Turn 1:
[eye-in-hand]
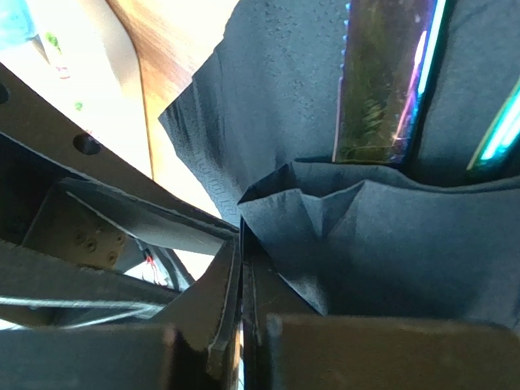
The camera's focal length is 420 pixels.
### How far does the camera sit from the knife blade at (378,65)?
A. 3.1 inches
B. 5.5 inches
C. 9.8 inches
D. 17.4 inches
A.

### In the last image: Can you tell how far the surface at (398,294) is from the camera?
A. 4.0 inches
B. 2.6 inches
A.

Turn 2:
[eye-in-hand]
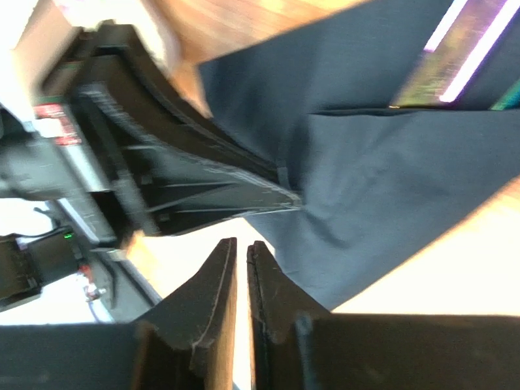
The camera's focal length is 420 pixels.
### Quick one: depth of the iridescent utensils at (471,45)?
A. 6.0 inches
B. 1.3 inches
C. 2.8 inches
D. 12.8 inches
A.

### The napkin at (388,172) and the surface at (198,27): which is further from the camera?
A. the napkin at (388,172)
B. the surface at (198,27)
B.

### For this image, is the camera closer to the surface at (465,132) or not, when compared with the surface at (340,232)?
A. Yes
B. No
A.

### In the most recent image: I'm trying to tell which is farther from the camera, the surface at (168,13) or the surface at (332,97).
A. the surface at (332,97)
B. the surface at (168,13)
B.

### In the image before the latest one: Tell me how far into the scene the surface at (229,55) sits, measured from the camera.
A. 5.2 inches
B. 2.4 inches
A.

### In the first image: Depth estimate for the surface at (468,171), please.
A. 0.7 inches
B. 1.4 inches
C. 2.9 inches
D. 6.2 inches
C.

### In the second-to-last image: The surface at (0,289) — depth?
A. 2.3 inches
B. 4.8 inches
B.

